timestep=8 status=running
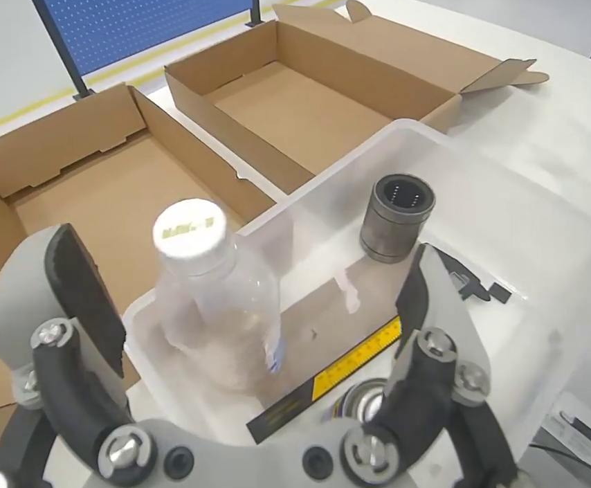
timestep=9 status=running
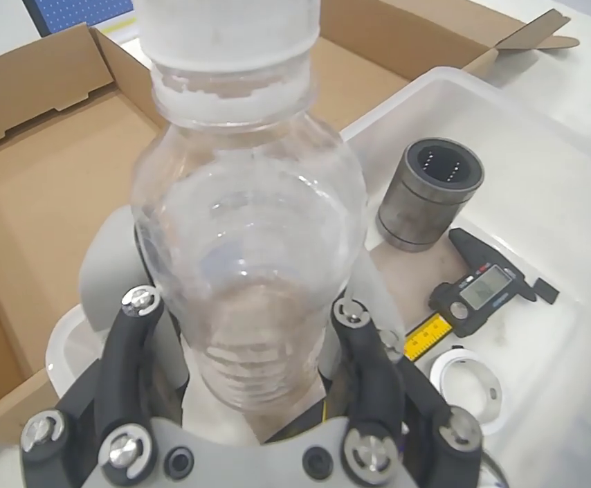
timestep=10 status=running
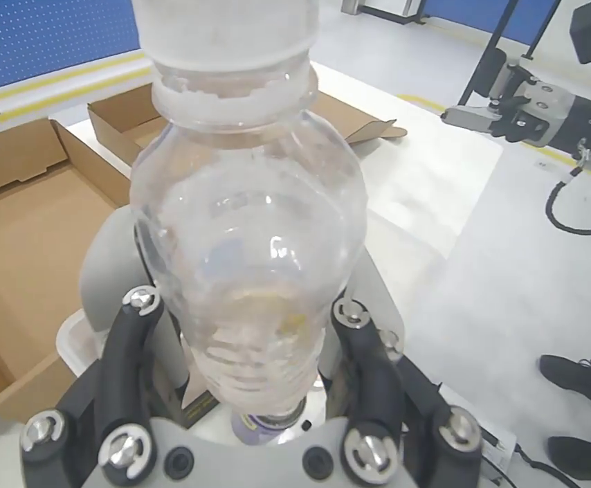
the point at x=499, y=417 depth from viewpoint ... 111 centimeters
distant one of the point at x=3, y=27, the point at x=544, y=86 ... the point at x=3, y=27
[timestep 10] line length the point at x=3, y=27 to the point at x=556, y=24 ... 475 centimeters
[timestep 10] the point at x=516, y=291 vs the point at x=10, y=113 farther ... the point at x=10, y=113
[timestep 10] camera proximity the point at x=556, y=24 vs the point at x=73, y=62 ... the point at x=73, y=62
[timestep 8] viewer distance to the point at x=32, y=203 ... 36 centimeters
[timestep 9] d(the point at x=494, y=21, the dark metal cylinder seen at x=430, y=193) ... 44 centimeters
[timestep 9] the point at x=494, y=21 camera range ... 48 centimeters
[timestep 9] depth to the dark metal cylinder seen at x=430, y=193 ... 22 centimeters
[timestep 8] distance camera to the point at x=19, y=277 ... 8 centimeters
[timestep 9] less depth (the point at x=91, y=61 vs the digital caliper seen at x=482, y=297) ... the digital caliper seen at x=482, y=297
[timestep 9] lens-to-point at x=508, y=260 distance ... 26 centimeters
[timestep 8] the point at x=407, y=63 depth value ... 45 centimeters
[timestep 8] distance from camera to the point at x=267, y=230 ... 24 centimeters
